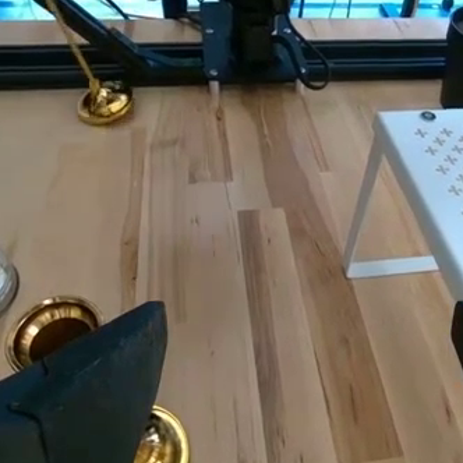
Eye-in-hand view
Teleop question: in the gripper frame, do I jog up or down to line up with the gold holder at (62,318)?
down

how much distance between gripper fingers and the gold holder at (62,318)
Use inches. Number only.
4.3

